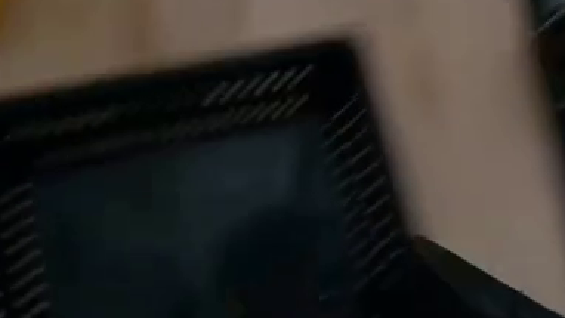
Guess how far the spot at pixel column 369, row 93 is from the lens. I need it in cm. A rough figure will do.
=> 25
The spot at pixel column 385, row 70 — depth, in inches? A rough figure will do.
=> 10
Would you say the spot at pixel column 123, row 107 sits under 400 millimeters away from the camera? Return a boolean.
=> True
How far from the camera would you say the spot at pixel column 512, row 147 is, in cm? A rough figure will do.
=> 26
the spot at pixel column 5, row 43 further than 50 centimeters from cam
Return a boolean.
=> False
